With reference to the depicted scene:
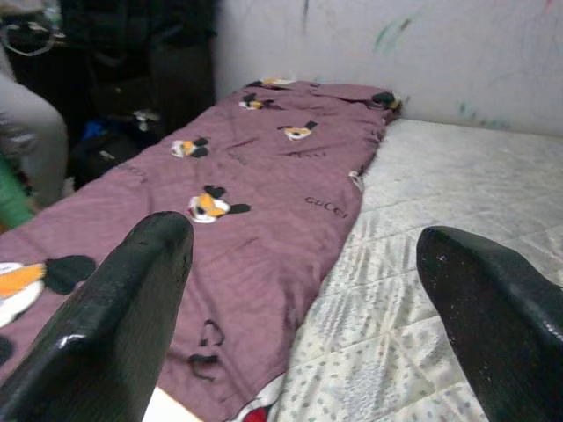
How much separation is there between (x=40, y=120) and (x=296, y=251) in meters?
0.846

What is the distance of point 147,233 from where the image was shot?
3.29 inches

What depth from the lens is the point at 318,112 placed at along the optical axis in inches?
46.94

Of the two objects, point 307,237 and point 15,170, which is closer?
point 307,237

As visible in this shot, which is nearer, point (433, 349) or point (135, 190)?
point (433, 349)

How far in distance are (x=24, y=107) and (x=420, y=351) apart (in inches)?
43.85

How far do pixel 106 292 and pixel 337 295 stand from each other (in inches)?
20.68

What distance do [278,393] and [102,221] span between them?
49.7cm

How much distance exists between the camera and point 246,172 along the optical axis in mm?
875

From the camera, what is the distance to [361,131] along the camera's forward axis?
105.8 cm

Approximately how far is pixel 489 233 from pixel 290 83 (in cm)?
91.1

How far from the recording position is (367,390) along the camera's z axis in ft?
1.411

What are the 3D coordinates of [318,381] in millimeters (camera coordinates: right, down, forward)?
(43, 211, 439)

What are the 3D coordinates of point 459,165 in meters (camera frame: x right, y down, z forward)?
(0.473, -0.121, 0.952)

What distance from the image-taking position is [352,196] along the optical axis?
78.1cm

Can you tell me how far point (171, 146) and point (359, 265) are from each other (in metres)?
0.660

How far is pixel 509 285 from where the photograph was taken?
0.218ft

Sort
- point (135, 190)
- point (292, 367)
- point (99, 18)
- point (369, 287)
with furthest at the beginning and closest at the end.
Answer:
point (99, 18), point (135, 190), point (369, 287), point (292, 367)

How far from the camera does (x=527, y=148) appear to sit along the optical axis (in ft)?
3.472

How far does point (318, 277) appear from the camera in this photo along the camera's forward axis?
574 millimetres

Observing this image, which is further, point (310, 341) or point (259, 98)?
point (259, 98)

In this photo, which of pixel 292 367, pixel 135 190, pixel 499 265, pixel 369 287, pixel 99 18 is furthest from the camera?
pixel 99 18

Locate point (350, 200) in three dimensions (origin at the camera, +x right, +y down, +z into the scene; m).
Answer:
(0.145, -0.021, 0.766)
